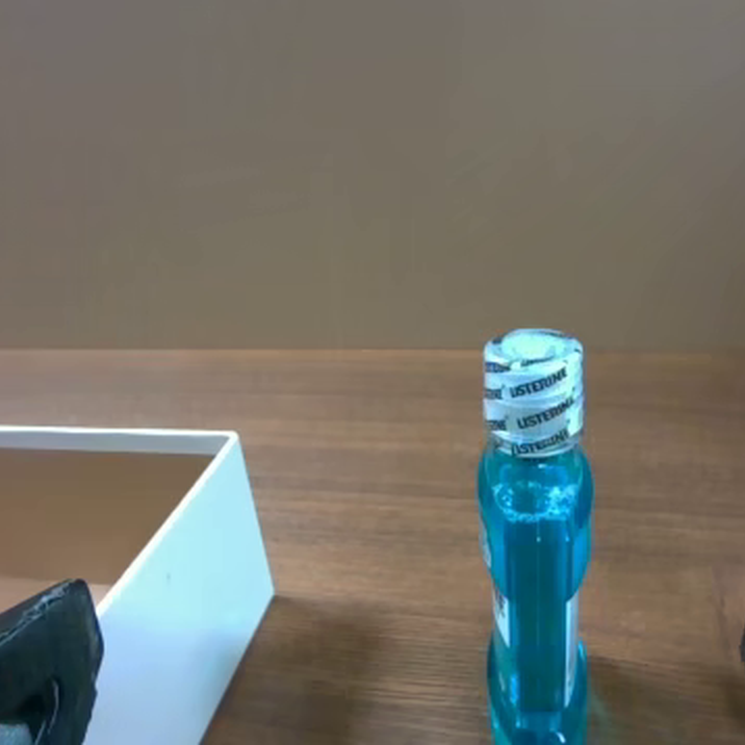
The mouthwash bottle at x=535, y=475 would end up on which side, left or right, if the picture were turned through 360°?
A. left B. right
B
If you stood where the camera is, facing the same way, which way, right or left, would you turn your head to look straight at the mouthwash bottle at x=535, y=475?
A. right B. left
A
